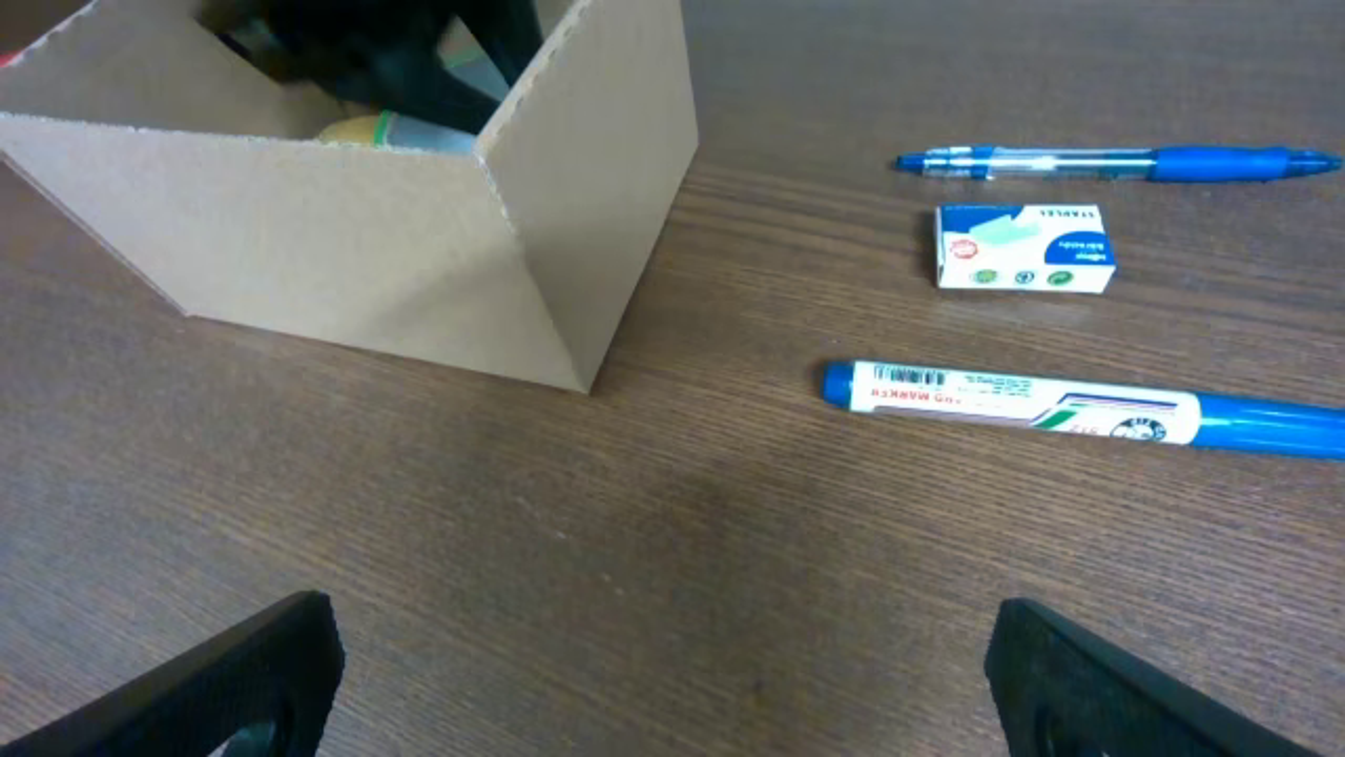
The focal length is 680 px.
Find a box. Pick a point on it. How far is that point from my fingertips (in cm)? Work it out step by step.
Where the fingertips would meet: pixel (664, 626), depth ≈ 9.5 cm
Box: pixel (1035, 249), depth ≈ 22.3 cm
Ahead = object depth - fingertip depth = 22.3 - 9.5 = 12.8 cm
Right of the fingertips ≈ 12.1 cm
Down from the fingertips ≈ -7.7 cm
Distance = sqrt(ahead^2 + right^2 + down^2) = sqrt(12.8^2 + 12.1^2 + (-7.7)^2) = 19.2 cm
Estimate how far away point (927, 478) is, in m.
0.20
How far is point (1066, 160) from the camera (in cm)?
25.1
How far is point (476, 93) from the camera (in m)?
0.21
